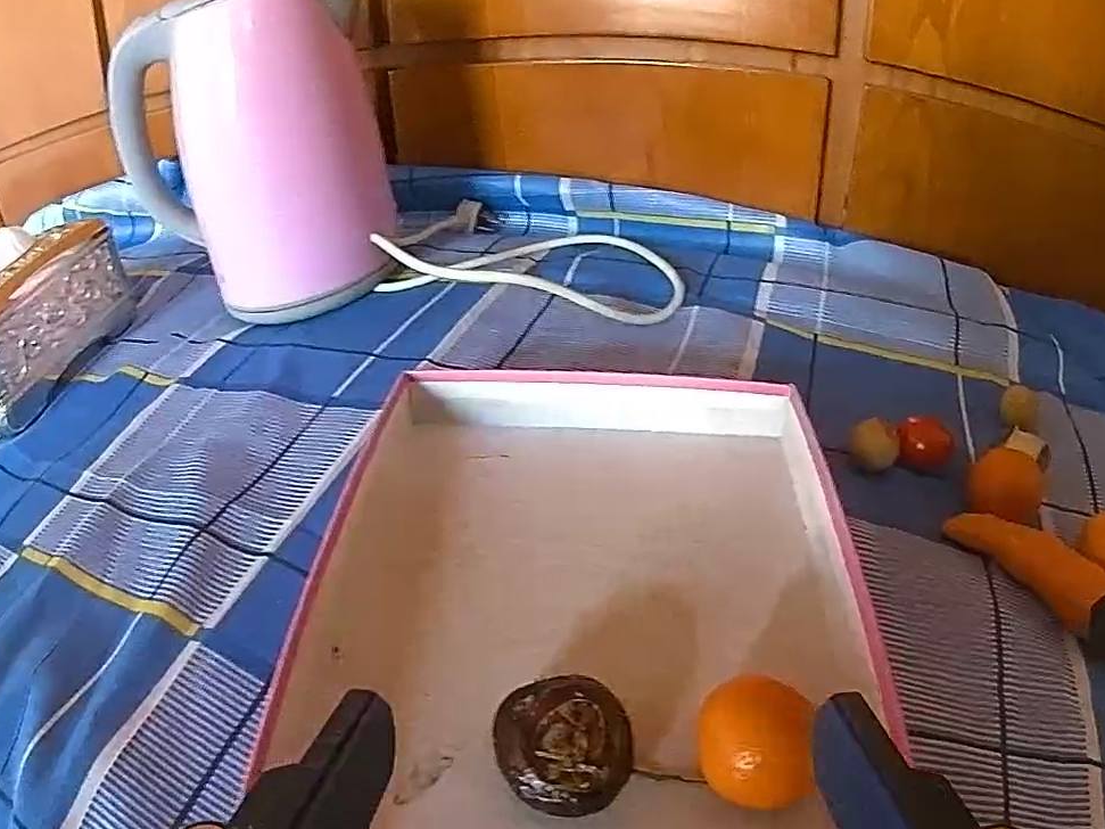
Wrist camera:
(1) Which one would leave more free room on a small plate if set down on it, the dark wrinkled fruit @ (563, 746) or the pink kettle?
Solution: the dark wrinkled fruit
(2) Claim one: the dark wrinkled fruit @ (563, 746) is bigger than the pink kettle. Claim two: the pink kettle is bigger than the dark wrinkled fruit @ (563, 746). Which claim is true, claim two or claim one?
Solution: claim two
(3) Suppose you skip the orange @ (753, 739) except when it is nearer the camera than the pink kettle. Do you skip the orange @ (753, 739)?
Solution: no
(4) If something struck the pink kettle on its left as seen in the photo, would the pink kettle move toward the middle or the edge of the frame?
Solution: the middle
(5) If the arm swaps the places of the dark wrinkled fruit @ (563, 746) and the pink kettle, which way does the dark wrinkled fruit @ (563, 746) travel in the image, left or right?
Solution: left
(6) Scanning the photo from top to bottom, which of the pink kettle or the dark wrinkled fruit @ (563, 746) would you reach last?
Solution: the dark wrinkled fruit
